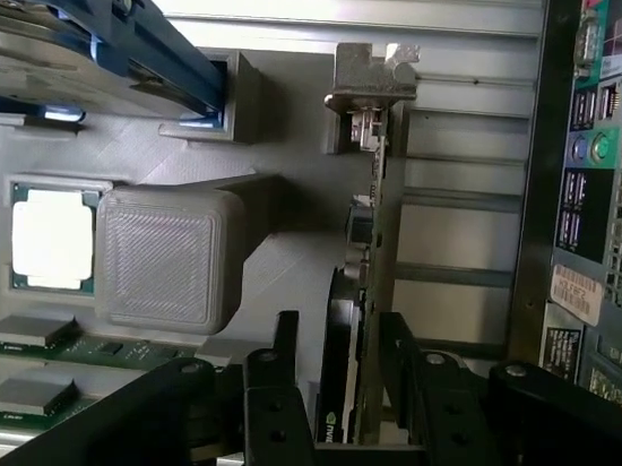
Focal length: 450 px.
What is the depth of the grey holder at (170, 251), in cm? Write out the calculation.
Actual size ≈ 2.9 cm
Edge pixels: (179, 331), (188, 186)
Size in pixels = √((188 − 179)² + (331 − 186)²) = 145 px
Depth = focal length × actual size ÷ size in pixels = 450 × 2.9 ÷ 145 = 9.0 cm
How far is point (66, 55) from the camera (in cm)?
10.2
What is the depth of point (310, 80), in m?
0.221
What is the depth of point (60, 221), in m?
0.219
